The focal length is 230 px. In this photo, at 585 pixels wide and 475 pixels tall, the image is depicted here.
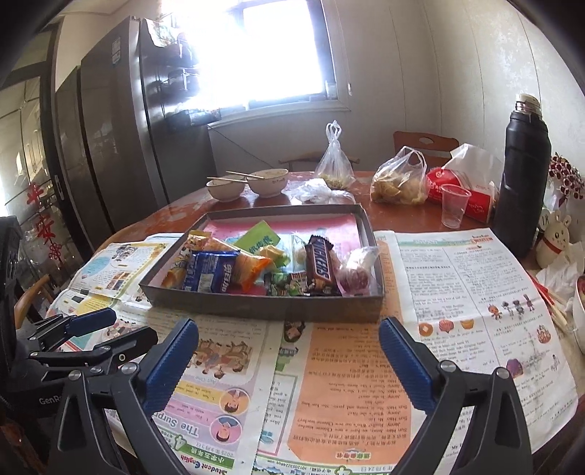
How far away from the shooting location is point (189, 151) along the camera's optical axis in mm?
1085

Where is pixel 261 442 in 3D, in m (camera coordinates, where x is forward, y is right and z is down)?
(0.129, -0.022, 0.146)

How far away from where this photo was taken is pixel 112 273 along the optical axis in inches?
13.69

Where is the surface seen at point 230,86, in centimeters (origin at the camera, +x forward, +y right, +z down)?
(115.9, -40.3, -114.3)

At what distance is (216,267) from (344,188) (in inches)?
16.39

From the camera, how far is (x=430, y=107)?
0.97 meters

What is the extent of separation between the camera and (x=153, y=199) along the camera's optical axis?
877mm

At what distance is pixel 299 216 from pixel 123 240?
1.585 ft

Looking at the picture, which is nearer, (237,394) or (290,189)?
(237,394)

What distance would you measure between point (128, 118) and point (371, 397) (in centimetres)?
117.7

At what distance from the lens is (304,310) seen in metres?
0.22

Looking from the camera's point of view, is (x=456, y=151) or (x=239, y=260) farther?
(x=456, y=151)

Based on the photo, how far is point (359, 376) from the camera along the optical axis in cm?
17.1

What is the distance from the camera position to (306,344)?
0.21 meters

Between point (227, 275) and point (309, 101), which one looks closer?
point (227, 275)

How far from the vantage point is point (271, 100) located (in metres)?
1.21

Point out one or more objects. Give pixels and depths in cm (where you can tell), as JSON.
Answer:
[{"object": "red tissue pack", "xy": [472, 197]}, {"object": "blue biscuit pack", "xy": [208, 272], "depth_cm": 24.7}, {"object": "black flask", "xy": [523, 175]}, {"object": "clear bag", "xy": [357, 274]}, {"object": "green sachet", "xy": [258, 238], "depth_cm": 31.6}, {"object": "orange pack", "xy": [251, 269], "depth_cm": 26.0}]

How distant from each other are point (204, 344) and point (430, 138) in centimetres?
136.5
